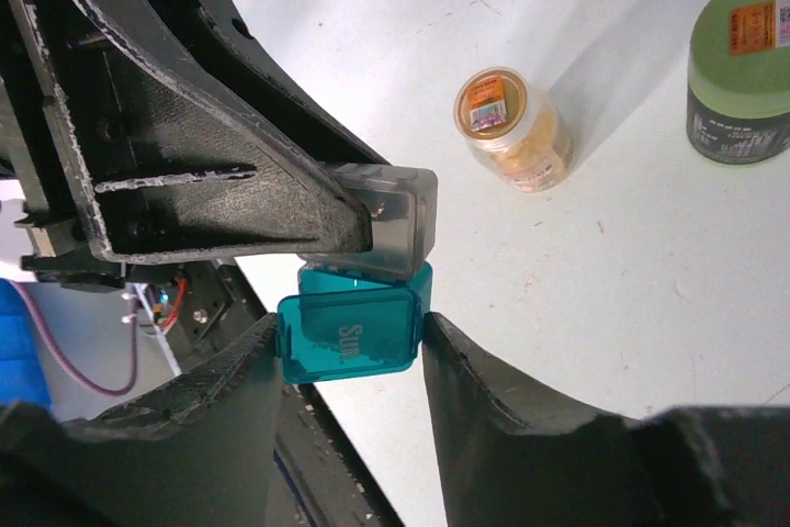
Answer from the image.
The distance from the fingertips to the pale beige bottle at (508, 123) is 14 cm.
